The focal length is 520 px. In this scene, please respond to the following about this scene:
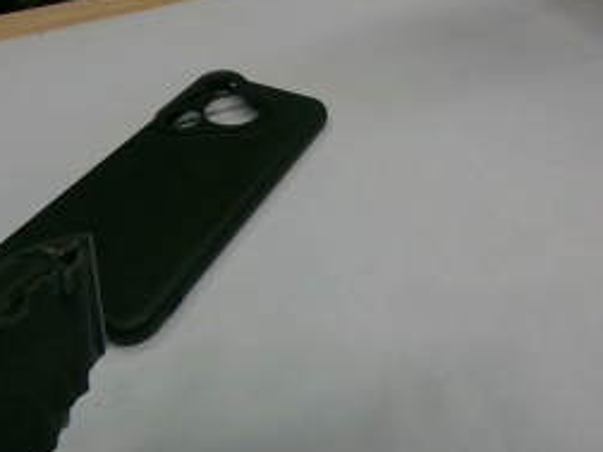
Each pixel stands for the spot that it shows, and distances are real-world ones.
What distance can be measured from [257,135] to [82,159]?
0.087 m

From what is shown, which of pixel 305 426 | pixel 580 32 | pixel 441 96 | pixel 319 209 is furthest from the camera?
pixel 580 32

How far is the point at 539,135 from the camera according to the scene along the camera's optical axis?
0.271 m

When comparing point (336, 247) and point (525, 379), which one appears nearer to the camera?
point (525, 379)

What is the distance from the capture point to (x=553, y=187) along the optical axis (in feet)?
0.793

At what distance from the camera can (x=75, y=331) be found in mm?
79

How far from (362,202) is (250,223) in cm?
5.2

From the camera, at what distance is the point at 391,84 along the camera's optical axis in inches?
12.05

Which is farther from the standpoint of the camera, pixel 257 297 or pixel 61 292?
pixel 257 297

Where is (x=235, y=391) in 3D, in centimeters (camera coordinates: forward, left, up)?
(17.0, 2.2, -5.4)

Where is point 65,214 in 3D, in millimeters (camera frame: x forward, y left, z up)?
(217, 98, 5)

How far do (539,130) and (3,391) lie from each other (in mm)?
276

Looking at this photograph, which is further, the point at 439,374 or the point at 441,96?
the point at 441,96

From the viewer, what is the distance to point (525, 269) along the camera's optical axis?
0.206 metres

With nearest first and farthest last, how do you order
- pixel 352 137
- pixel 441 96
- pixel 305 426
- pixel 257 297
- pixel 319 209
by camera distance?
1. pixel 305 426
2. pixel 257 297
3. pixel 319 209
4. pixel 352 137
5. pixel 441 96

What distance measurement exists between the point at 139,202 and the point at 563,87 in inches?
9.81

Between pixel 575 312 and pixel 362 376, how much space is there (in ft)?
0.281

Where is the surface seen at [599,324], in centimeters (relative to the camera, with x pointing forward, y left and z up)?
(18.8, -11.0, -3.6)

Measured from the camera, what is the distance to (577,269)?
0.677ft

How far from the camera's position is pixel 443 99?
0.296 meters

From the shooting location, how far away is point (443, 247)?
8.46 inches

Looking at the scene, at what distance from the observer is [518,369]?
0.175 m

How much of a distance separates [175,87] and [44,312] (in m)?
0.253
